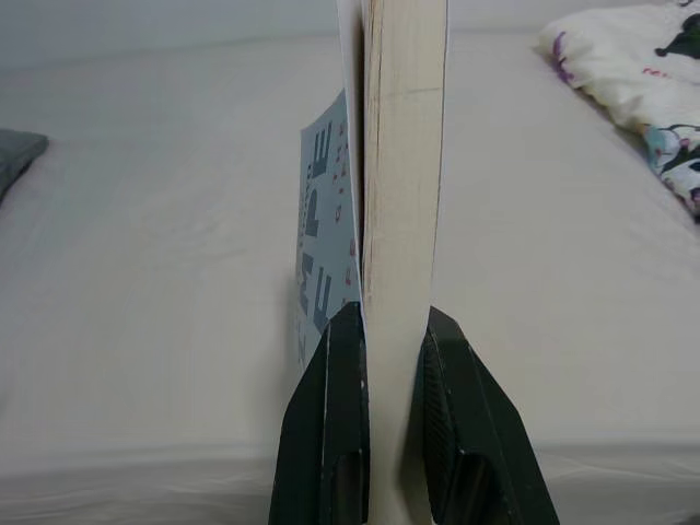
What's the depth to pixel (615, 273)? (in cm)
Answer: 47.7 centimetres.
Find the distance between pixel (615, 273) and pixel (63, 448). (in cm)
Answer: 56.8 centimetres.
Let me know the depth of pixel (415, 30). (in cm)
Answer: 8.4 centimetres.
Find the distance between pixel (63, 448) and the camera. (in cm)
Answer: 39.2 centimetres.
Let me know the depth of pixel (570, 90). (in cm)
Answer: 73.7 centimetres.
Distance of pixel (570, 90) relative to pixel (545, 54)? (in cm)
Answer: 13.4 centimetres.
